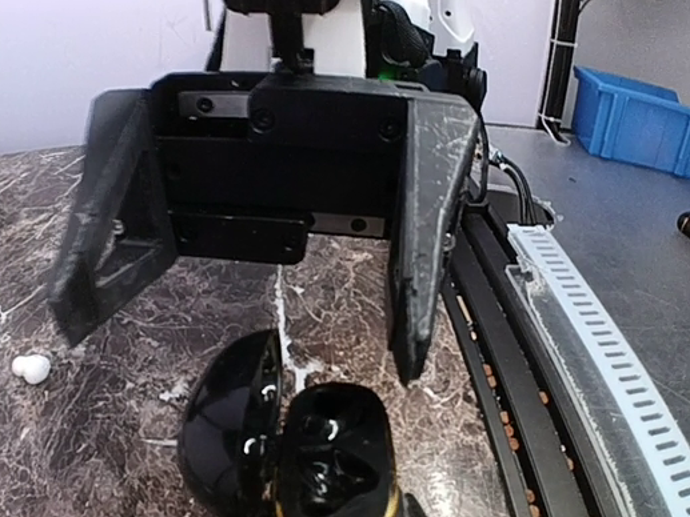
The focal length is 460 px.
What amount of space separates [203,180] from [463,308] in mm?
219

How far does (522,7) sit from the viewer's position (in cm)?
60.0

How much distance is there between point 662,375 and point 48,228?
53.6 centimetres

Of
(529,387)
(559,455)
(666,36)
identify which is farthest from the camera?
(666,36)

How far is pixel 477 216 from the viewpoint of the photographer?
0.43 metres

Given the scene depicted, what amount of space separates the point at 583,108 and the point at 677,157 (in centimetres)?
17.1

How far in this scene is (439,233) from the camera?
0.10m

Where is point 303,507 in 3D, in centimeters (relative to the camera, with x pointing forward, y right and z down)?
(6.8, -0.7, 4.1)

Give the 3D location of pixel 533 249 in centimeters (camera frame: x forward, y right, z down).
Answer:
(37.6, 16.4, -0.8)

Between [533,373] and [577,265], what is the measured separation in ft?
0.45

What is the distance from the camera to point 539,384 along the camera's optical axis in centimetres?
25.8

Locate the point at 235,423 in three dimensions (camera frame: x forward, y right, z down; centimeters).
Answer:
(7.4, -1.9, 2.9)

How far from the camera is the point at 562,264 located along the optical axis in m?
0.36

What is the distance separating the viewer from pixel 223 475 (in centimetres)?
6.7

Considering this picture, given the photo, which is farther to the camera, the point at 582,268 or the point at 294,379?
the point at 582,268

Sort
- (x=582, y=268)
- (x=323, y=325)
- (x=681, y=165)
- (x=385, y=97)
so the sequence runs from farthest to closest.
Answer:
(x=681, y=165) > (x=582, y=268) > (x=323, y=325) > (x=385, y=97)

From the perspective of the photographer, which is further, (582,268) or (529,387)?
(582,268)

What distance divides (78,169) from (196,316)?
1.182 feet

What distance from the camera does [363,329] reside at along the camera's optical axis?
0.29 m

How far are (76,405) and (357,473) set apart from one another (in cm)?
21.8

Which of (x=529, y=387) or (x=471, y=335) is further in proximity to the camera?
(x=471, y=335)

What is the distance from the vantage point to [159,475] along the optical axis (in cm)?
19.3

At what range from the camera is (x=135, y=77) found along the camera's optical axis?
0.62 meters
